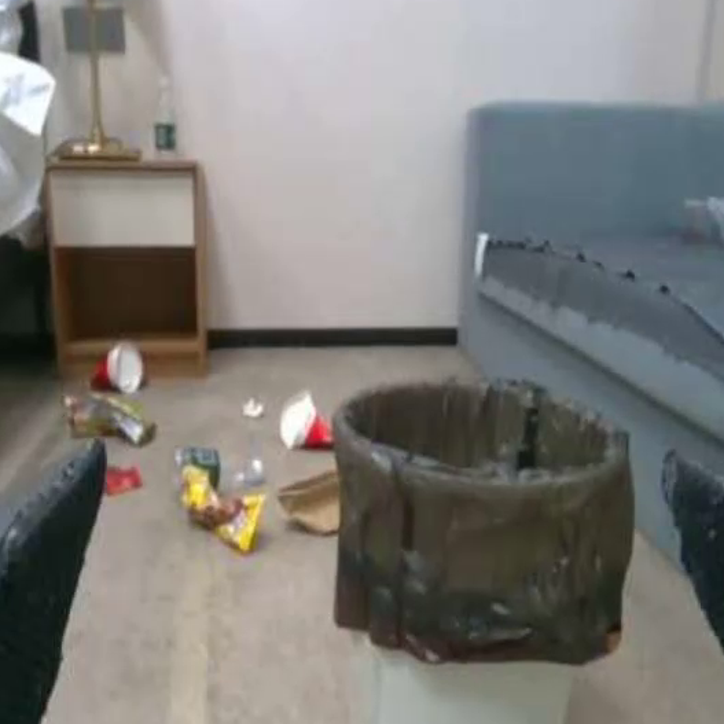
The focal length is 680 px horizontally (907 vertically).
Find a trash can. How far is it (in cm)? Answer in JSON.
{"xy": [485, 536], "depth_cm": 48.9}
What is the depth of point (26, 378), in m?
1.727
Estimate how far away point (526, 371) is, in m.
1.517
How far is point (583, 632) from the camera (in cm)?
51.0
